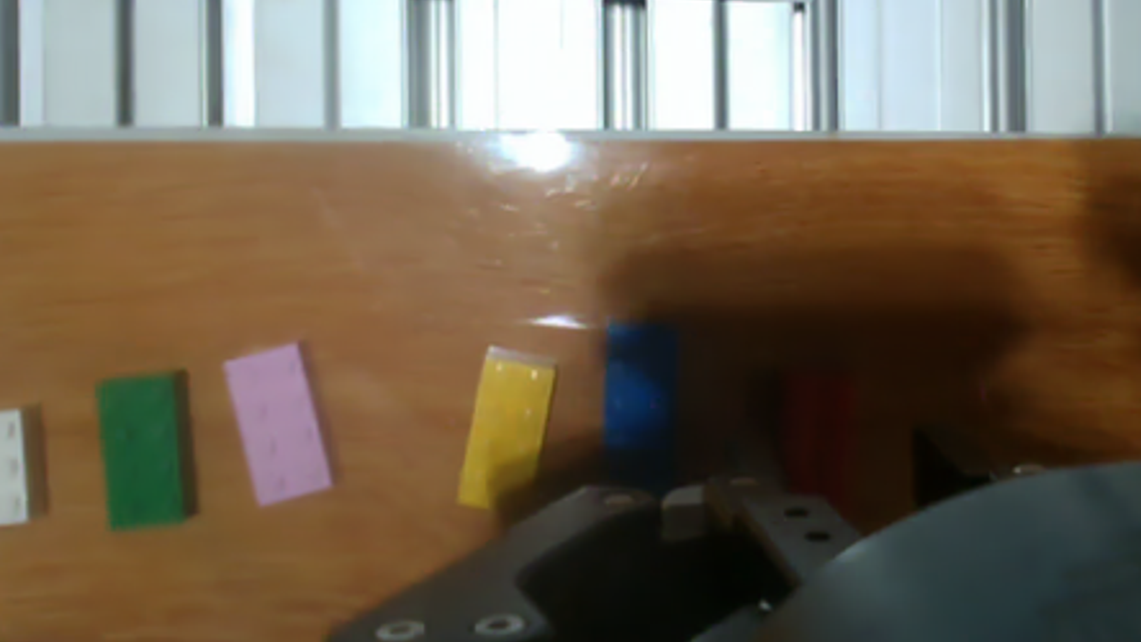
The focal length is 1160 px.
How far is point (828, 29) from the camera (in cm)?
27.7
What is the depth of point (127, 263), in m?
0.262
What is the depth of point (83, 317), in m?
0.261
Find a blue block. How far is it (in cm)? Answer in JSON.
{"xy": [643, 347], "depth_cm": 26.0}
